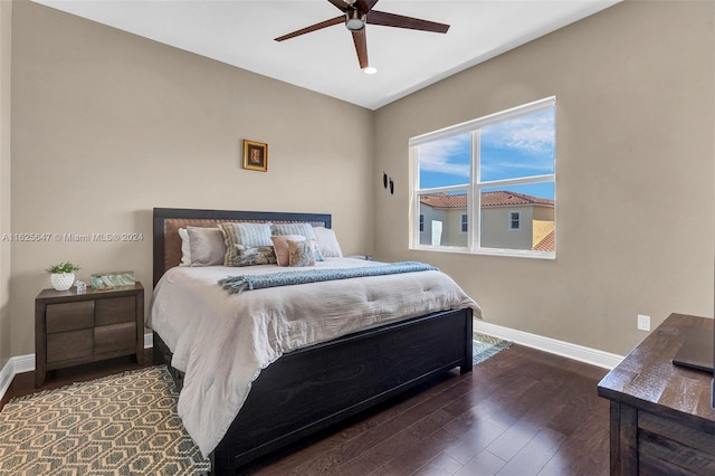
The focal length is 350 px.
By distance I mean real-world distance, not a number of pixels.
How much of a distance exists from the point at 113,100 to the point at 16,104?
0.62 m

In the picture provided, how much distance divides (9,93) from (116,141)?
0.69m

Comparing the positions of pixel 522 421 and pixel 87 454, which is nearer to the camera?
pixel 87 454

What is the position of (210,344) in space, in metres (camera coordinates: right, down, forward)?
(-0.68, 0.50, 1.64)

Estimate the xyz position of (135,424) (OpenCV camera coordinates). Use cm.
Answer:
(-123, 103, 196)

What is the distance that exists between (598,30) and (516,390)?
9.19 feet

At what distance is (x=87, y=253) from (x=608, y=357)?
14.0 ft

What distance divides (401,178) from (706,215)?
293 centimetres

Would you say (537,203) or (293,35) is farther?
(537,203)

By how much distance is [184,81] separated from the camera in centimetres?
335

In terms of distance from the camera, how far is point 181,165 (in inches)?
132

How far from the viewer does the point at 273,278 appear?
76.9 inches

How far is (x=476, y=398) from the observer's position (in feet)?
7.53

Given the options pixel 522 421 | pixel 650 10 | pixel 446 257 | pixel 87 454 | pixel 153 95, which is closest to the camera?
pixel 87 454

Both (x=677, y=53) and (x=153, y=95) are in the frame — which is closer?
(x=677, y=53)

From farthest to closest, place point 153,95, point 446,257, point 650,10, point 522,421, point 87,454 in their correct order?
point 446,257 → point 153,95 → point 650,10 → point 522,421 → point 87,454

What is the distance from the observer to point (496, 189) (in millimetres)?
3559

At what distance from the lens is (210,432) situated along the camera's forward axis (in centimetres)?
148

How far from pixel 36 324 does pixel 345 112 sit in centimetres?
377

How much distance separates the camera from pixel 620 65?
8.66 feet

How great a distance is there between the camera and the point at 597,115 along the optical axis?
9.09ft

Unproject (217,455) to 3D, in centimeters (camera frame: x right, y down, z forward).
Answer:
(-61, 94, 152)

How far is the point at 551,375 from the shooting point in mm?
2611
